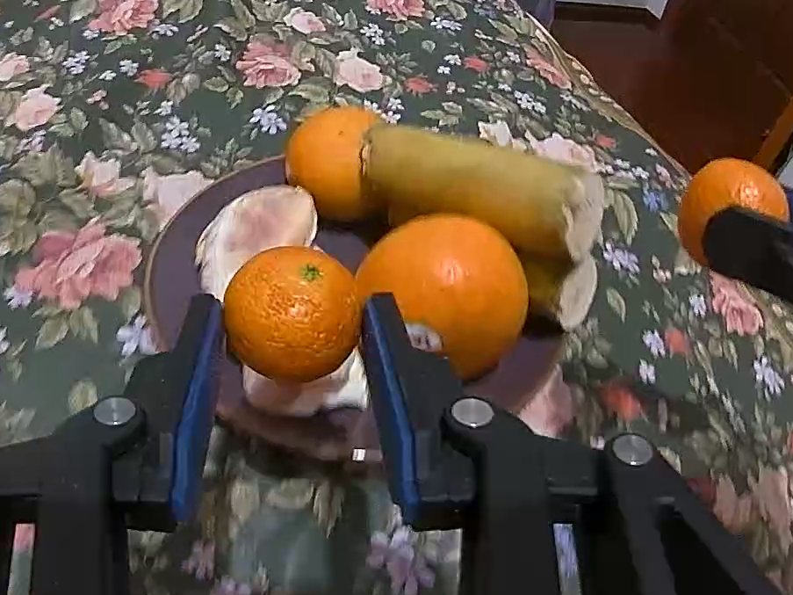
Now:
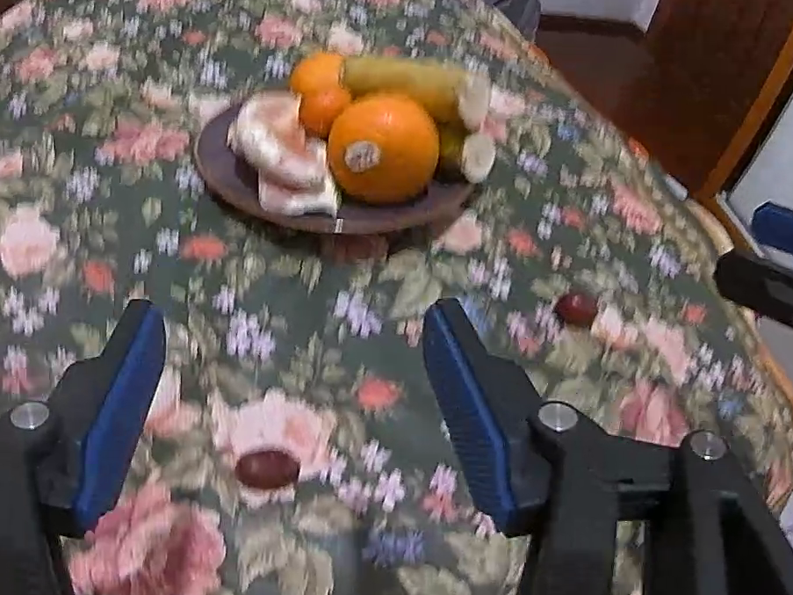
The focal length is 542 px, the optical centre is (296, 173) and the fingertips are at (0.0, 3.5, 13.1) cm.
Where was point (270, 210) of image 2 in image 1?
[262, 408]
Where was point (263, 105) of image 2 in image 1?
[246, 214]
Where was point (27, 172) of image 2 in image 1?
out of view
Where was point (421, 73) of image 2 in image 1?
[499, 171]
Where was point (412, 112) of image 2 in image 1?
[485, 245]
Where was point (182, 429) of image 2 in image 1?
out of view
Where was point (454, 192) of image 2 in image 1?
[547, 354]
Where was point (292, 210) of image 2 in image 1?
[299, 410]
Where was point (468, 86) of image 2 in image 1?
[576, 198]
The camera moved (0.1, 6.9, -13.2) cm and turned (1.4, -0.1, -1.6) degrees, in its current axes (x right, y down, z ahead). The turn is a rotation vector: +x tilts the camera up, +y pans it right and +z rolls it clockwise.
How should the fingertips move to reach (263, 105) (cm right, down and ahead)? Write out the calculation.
In image 1: (246, 214)
Lens distortion: small
With the camera's turn undone = (246, 214) rotated by (-1.4, 0.1, 1.6) degrees = (246, 226)
Parallax in y = 226 - 105 = 121 px
Pixels from centre = 226 - 173 = 53 px
Depth = (focal length × move down - pixels from centre × move ahead) / parallax = (542 × 6.9 - 53 × (-13.2)) / 121 = (3739.8 - (-699.6)) / 121 = 4439.4 / 121 = 36.7 cm
Right of the camera = (x - centre x) × depth / focal length = (263 - 296) × 36.7 / 542 = -2.2 cm
Down from the camera = (y - centre y) × depth / focal length = (105 - 173) × 36.7 / 542 = -4.6 cm
From the fingertips = (right, down, depth) - fingertips = (-2.2, -4.6, 36.7) - (0.0, 3.5, 13.1) = (-2.2, -8.1, 23.6) cm
Between the fingers? no
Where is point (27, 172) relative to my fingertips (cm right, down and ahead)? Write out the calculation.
In image 1: out of view, so can't triangulate
Estimated depth ≈ 31.4 cm
Right of the camera ≈ -17.1 cm
Down from the camera ≈ -0.1 cm
From the fingertips = (right, down, depth) - fingertips = (-17.1, -0.1, 31.4) - (0.0, 3.5, 13.1) = (-17.1, -3.6, 18.3) cm
Between the fingers? no
